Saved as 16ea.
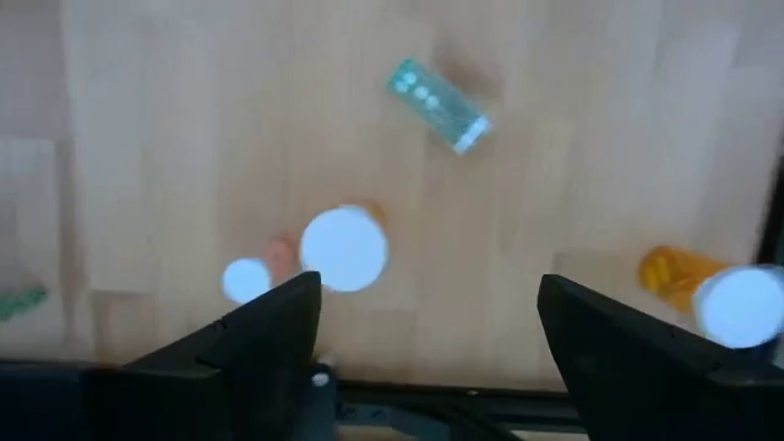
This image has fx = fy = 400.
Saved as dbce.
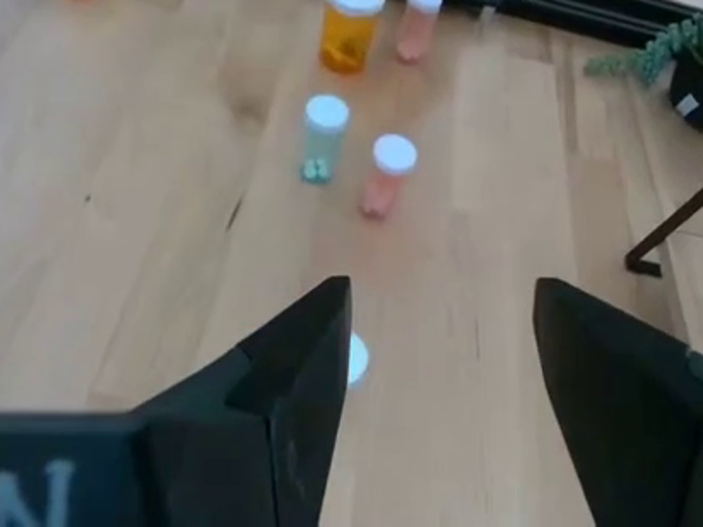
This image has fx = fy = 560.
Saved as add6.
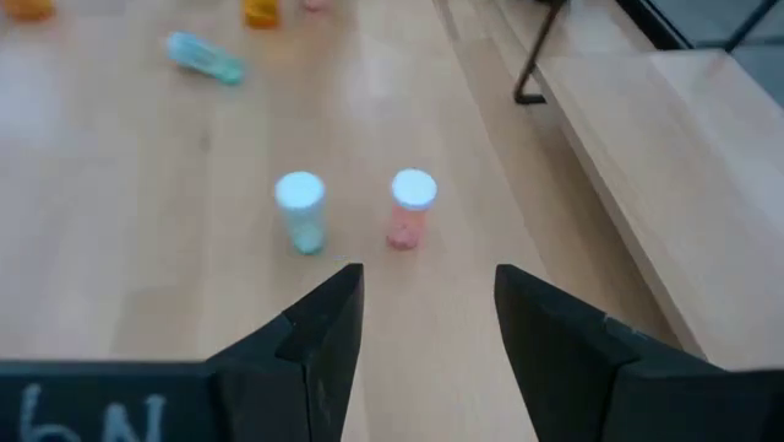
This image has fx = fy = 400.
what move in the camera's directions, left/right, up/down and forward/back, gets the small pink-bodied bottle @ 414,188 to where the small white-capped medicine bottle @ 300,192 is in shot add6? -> 6.6 cm to the left, 0.3 cm down, 0.8 cm back
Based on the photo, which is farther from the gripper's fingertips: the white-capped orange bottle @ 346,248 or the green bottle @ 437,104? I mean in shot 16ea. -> The green bottle
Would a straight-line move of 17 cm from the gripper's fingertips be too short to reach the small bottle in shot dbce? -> Yes
